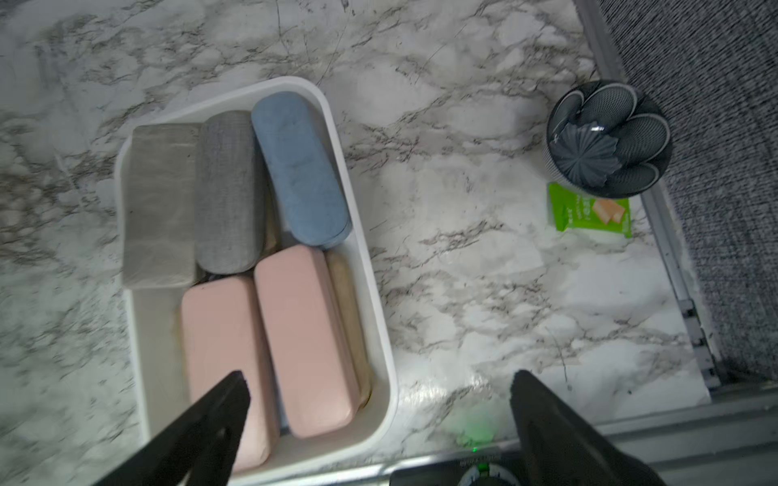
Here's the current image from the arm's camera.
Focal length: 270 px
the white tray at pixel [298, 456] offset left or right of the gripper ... left by 7.5 cm
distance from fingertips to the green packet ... 31.0 cm
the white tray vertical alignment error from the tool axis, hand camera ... down by 18.5 cm
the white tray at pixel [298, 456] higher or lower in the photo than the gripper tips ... lower
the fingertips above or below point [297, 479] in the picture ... above
